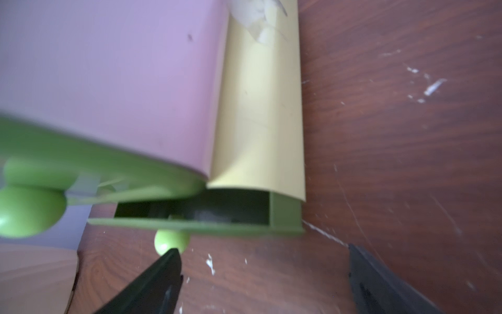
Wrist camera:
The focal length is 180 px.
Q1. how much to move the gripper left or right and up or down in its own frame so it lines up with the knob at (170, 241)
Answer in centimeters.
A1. Left by 6.8 centimeters, then down by 2.6 centimeters.

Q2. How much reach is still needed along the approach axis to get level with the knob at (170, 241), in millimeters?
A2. 30 millimeters.

